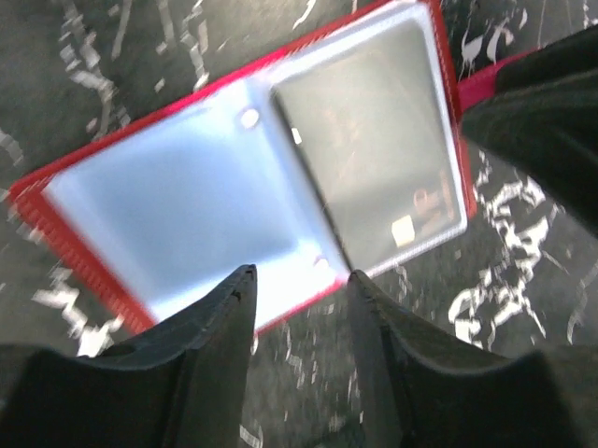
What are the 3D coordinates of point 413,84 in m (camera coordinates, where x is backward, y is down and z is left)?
(-0.138, -0.048, -0.039)

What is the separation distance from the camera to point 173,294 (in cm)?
15.7

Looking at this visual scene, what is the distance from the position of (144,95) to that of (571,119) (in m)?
0.131

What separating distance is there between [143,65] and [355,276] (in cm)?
9.5

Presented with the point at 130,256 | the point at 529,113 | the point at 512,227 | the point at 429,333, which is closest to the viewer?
the point at 429,333

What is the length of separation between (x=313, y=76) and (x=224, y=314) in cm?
7.9

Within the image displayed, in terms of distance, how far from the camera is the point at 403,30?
13.0cm

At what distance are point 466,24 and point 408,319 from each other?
0.392 ft

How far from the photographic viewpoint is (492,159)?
18.4 cm

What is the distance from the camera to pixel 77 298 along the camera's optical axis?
15.7 cm

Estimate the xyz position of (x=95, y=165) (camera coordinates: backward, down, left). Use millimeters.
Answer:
(-129, -19, 65)

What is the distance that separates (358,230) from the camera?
16.0 cm

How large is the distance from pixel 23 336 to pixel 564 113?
0.670 feet

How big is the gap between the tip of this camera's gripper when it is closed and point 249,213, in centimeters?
3.0

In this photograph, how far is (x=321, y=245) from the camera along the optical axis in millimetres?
164

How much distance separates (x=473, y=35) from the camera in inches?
6.05

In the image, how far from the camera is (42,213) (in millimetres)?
134

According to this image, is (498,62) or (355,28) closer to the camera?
(355,28)

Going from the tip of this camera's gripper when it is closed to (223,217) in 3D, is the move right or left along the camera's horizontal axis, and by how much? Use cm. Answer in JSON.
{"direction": "left", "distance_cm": 2.8}

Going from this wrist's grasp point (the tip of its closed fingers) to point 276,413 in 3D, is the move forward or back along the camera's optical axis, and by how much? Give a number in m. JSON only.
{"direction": "forward", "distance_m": 0.072}

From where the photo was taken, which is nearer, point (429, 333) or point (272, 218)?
point (429, 333)

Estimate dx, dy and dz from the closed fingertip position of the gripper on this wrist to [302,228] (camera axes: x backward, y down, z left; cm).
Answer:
(-1.0, -1.7, -0.1)

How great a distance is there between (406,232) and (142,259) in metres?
0.104

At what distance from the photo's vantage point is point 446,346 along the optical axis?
7.7cm

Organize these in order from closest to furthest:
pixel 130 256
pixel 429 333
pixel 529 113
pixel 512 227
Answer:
pixel 429 333 → pixel 529 113 → pixel 130 256 → pixel 512 227

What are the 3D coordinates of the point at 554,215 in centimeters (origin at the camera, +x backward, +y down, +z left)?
(-21.3, -0.5, -13.7)

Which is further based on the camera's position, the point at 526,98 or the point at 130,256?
the point at 130,256
